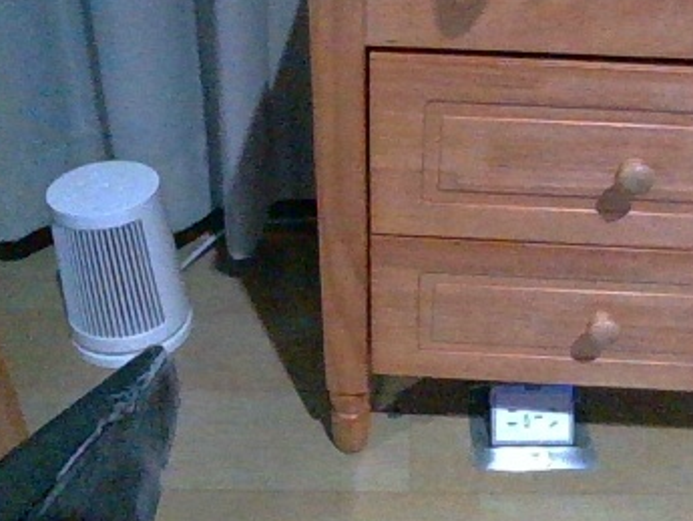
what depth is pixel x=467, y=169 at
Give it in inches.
22.3
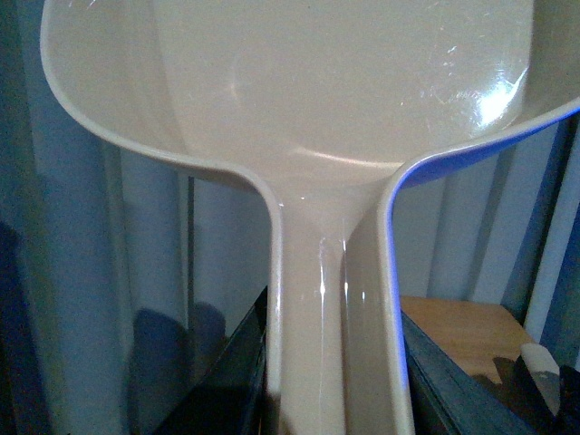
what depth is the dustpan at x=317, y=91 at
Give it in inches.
6.6
